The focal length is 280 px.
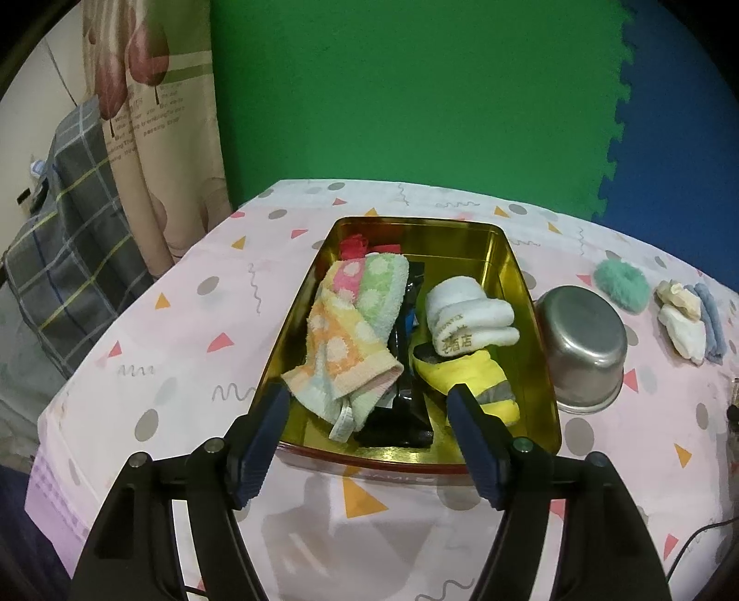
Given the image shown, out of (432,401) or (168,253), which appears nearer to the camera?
(432,401)

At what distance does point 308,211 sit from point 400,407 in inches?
13.71

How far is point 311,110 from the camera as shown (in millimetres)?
424

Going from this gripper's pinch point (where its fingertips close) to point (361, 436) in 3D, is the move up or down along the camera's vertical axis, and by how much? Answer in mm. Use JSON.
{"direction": "down", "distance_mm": 42}

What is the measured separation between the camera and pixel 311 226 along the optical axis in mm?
375

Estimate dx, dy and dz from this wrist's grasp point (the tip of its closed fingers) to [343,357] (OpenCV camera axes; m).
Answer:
(-0.013, -0.011, 0.027)

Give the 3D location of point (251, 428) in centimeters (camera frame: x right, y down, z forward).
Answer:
(-3.7, 3.7, 8.1)

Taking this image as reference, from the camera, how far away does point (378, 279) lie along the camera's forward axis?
0.621 feet

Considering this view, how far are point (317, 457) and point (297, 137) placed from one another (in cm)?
55.4

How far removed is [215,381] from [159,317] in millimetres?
142

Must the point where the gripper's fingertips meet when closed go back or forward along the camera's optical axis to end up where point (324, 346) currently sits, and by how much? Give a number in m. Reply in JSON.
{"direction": "forward", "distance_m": 0.045}

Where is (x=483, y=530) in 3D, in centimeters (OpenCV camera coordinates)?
(7.0, 13.0, 12.5)

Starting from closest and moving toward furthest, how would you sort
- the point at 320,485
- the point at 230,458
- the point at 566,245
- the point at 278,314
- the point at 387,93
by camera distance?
1. the point at 230,458
2. the point at 320,485
3. the point at 278,314
4. the point at 566,245
5. the point at 387,93

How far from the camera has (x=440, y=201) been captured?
40.9 centimetres

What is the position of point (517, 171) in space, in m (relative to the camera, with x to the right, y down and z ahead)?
(0.246, -0.235, 0.378)

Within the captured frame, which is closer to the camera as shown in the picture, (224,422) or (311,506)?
(311,506)

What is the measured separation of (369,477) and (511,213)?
403 millimetres

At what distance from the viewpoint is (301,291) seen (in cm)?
21.3

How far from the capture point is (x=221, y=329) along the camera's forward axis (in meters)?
0.251

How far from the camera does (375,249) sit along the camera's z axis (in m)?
0.277

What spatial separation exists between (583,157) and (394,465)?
50.6 centimetres

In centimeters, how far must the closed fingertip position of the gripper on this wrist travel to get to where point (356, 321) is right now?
5.0

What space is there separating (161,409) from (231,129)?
0.604 m

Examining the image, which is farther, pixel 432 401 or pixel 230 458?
pixel 432 401

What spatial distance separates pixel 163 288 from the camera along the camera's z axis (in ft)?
1.018

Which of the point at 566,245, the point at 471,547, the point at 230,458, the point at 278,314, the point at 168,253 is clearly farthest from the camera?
the point at 168,253

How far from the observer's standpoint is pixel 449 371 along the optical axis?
0.173 meters
